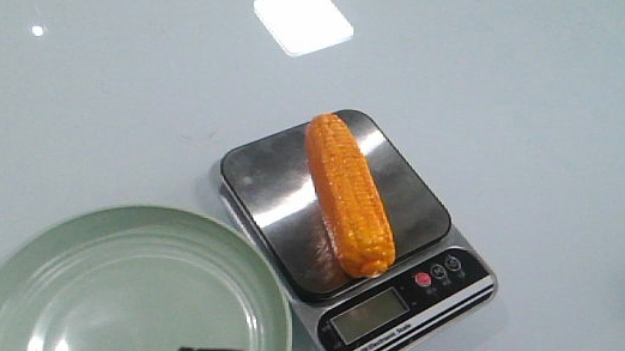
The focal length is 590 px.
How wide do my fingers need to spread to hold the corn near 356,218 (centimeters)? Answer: 4.0 cm
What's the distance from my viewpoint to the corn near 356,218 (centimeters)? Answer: 38.1 cm
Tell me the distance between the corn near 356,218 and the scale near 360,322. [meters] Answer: 0.073 m
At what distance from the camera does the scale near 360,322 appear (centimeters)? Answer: 40.1 cm
